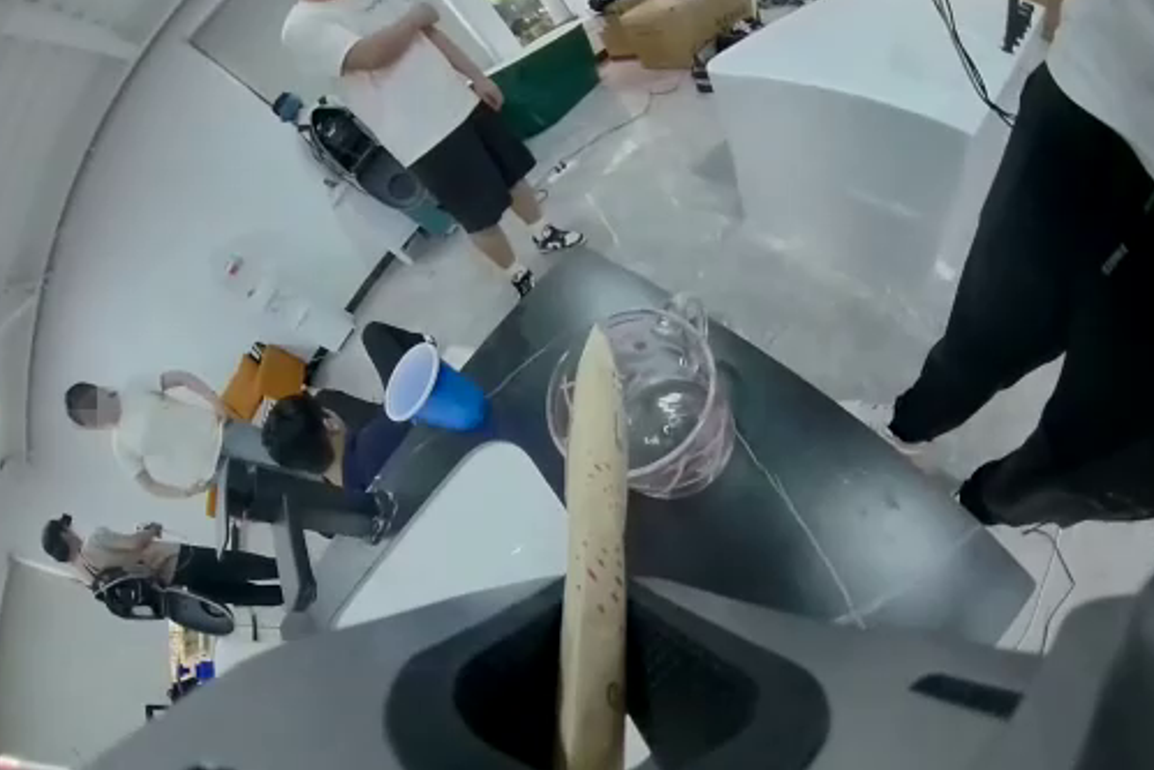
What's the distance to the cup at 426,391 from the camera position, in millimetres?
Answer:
From where the picture was taken, the cup at 426,391 is about 266 millimetres away.
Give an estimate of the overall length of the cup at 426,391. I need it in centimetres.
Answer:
The length of the cup at 426,391 is about 8.7 centimetres.
